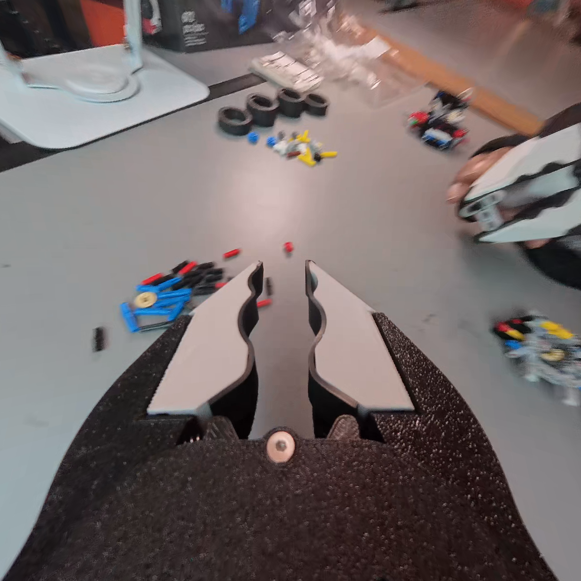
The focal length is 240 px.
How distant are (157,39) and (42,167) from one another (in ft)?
1.017

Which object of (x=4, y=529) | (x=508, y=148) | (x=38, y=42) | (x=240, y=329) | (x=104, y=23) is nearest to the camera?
(x=240, y=329)

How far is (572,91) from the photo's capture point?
2.176 ft

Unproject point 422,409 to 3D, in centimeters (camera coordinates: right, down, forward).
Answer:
(3.4, 3.1, 6.3)

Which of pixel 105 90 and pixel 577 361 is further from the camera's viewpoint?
pixel 105 90

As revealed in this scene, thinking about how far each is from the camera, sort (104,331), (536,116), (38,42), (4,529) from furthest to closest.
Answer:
(38,42)
(536,116)
(104,331)
(4,529)

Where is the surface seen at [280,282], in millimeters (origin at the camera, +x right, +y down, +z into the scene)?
(-9, -8, 223)

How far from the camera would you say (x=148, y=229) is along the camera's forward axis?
0.723ft

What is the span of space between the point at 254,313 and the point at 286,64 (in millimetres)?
513

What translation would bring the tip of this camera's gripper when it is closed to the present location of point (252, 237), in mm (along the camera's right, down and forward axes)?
(-37, -38, 88)

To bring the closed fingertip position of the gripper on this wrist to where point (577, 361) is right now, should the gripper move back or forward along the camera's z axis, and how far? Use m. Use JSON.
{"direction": "forward", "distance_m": 0.063}

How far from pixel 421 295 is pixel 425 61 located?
58.8 cm

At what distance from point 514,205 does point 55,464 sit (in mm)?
392

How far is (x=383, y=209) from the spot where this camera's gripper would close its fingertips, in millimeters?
210

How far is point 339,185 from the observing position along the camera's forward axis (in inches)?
12.19

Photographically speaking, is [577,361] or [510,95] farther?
[510,95]

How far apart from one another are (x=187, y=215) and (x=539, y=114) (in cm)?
74.4

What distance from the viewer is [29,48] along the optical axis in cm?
111.9

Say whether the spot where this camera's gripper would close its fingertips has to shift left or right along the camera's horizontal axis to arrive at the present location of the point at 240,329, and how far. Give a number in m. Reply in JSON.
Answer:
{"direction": "left", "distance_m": 0.018}

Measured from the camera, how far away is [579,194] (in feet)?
0.588

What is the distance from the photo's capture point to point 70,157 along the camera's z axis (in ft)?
0.793

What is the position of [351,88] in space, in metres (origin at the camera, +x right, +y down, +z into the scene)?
(0.114, -0.377, 0.454)

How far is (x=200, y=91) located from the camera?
34.1 centimetres

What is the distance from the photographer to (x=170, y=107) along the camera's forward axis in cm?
30.9

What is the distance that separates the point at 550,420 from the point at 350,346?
262mm

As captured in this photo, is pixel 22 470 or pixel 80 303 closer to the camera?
pixel 22 470

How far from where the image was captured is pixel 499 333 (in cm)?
24.0
